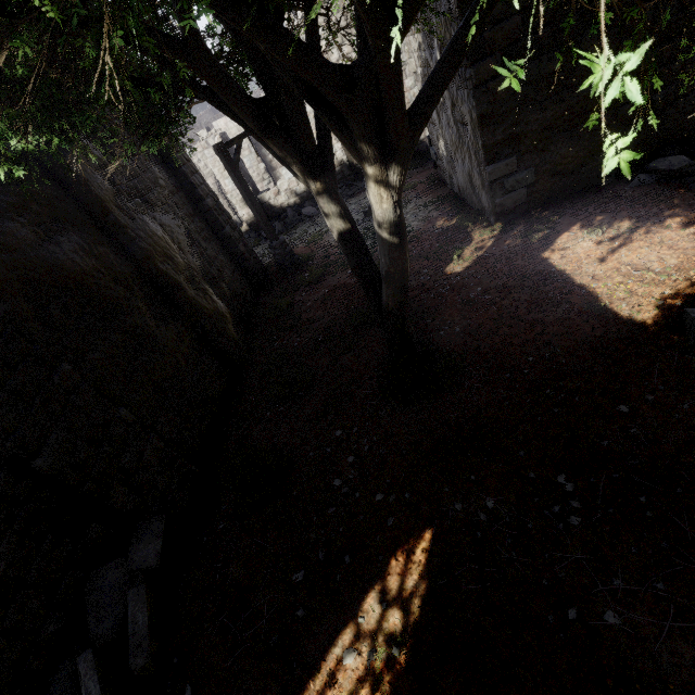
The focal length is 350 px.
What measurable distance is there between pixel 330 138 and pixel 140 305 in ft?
16.5

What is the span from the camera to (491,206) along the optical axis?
913 cm

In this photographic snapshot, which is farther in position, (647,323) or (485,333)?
(485,333)

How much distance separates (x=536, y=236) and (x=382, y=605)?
8016 millimetres

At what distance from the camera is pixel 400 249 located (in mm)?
4539

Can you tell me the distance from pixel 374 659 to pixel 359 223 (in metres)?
13.7

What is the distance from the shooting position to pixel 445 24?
7.59 meters

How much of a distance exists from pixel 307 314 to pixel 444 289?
13.4 ft

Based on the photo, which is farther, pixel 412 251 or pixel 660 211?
pixel 412 251

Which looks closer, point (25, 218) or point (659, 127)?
point (25, 218)

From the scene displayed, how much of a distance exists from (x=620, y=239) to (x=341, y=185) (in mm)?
14739

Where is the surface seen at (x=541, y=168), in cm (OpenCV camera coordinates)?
(477, -440, 855)

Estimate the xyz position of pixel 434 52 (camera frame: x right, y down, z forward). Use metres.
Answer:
(2.26, -7.61, 8.97)

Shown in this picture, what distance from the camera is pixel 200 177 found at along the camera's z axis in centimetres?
1189

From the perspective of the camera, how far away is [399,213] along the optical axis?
4.16m

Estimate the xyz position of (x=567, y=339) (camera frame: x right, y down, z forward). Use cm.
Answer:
(355, -13, 561)

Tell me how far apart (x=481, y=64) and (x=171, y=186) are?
873 centimetres

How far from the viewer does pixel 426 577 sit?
402cm

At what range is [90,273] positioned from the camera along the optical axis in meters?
6.14

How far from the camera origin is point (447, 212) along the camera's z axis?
11461 millimetres

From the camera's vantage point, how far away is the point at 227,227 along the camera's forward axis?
40.2 feet

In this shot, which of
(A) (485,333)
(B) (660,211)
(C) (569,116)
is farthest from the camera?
(C) (569,116)

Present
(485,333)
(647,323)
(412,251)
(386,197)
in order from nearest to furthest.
(386,197) < (647,323) < (485,333) < (412,251)
